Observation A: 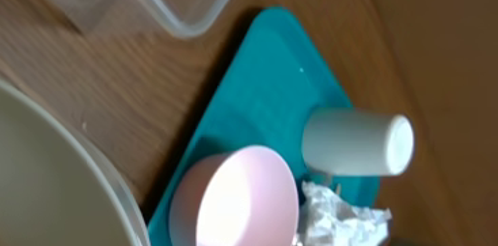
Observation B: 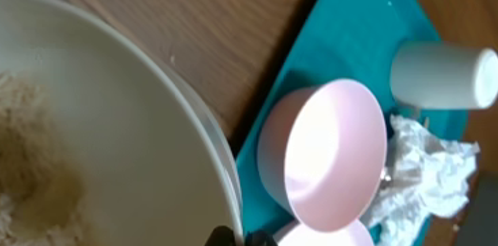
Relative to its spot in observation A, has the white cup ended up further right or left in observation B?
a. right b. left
a
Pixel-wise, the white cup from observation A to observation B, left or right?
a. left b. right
b
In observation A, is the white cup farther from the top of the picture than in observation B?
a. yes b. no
a
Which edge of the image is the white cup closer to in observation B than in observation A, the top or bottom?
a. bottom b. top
b
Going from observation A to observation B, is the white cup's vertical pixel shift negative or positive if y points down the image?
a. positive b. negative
b
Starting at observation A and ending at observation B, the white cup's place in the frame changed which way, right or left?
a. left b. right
b
